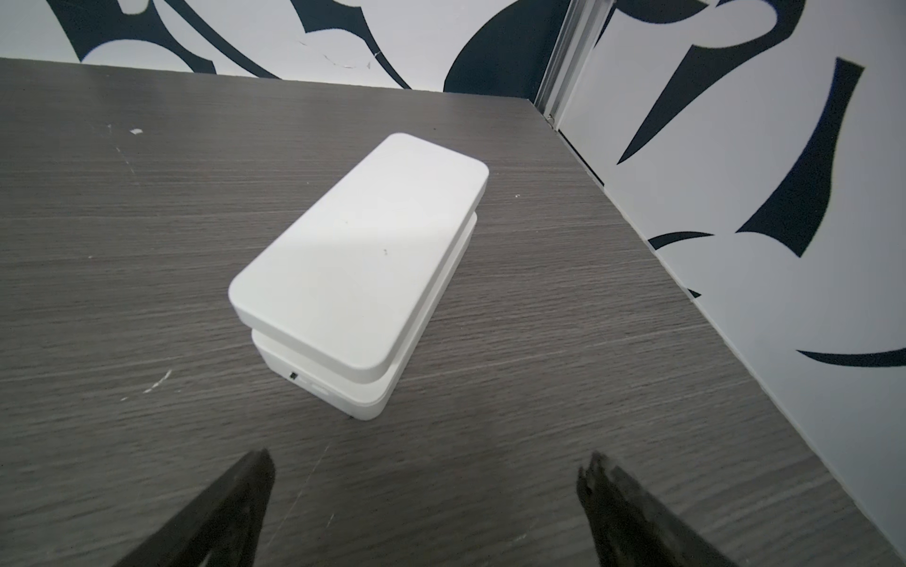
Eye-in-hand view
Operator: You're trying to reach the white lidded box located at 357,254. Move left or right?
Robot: Left for the white lidded box located at 357,254.
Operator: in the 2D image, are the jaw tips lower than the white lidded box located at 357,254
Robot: Yes.
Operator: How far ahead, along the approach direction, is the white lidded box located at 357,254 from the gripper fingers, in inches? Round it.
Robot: Approximately 3 in.
